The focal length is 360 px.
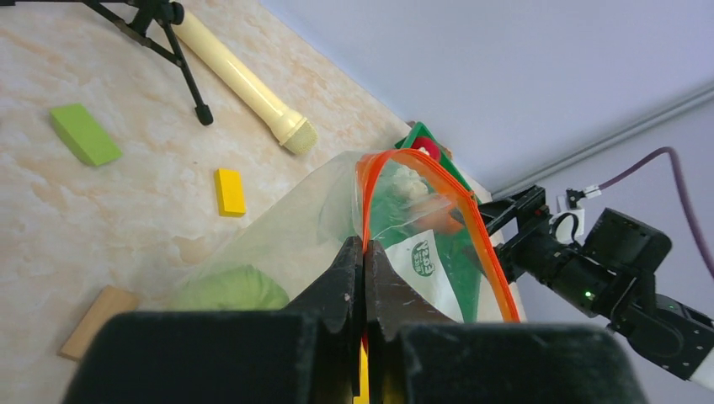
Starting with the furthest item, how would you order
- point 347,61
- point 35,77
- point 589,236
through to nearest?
point 347,61 > point 589,236 > point 35,77

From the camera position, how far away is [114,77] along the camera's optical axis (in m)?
0.35

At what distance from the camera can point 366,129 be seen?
0.68m

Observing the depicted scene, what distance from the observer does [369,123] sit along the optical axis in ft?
2.29

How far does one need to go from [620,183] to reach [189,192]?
94.0 cm

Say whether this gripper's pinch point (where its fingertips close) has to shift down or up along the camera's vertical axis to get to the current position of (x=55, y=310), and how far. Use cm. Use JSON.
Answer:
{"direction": "down", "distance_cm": 5.5}

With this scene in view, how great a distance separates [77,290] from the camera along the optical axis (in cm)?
25.9

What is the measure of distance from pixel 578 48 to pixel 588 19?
0.06 meters

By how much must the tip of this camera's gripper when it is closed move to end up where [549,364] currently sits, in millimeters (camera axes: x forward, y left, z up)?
(-118, -16, 5)

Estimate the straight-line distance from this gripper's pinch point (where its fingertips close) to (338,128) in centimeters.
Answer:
48.6

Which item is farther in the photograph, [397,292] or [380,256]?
[380,256]

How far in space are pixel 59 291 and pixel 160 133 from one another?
17.3 cm

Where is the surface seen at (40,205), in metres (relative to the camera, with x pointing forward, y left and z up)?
(0.265, 0.238, -0.003)

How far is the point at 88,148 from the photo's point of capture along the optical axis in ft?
0.96

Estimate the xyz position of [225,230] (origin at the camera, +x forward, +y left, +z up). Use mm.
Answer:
(369, 140, -29)

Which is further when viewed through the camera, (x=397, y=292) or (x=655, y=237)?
(x=655, y=237)

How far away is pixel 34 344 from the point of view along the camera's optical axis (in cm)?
23.1

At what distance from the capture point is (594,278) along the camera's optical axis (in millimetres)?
411

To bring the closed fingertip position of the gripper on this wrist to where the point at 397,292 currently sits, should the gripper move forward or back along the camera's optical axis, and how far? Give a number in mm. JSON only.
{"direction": "back", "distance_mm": 60}

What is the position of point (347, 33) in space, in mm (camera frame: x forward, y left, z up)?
(682, 29, 318)

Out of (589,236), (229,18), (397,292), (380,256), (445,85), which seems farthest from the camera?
(445,85)

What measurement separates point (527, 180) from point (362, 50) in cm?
61.6

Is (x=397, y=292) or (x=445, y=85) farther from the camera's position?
(x=445, y=85)

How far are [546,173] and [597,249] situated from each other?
659 mm

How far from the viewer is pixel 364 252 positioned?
12.9 centimetres

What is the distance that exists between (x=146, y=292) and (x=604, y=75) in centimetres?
91.6

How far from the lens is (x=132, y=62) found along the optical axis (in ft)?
1.23
